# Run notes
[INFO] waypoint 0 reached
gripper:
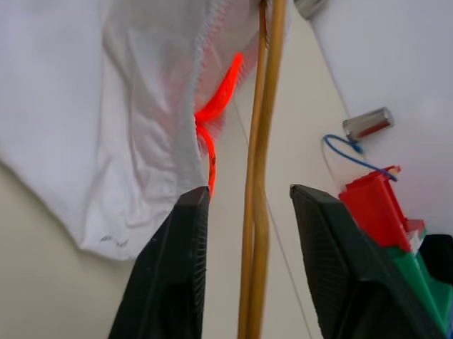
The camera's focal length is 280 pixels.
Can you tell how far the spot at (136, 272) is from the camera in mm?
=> 61
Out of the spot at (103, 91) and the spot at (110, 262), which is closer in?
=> spot at (110, 262)
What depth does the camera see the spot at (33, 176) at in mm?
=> 164
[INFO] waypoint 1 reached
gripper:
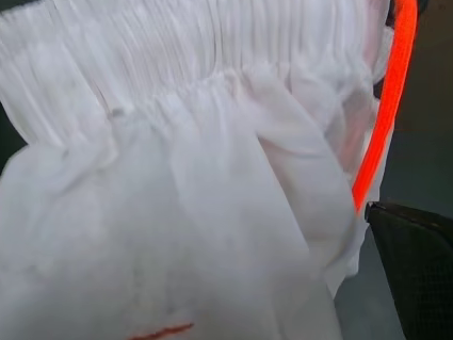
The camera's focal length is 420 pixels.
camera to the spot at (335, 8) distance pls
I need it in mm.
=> 102
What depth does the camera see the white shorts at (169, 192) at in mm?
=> 76
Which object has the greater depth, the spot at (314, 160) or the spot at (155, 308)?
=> spot at (314, 160)
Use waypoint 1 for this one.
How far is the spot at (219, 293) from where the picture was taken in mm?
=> 70
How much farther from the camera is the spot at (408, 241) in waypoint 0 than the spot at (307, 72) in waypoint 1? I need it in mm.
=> 314
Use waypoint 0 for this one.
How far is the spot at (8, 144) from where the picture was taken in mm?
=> 162
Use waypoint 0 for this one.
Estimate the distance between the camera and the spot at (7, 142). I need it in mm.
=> 162
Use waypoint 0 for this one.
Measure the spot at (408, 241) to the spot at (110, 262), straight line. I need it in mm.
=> 414
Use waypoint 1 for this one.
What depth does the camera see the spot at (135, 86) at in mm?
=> 85
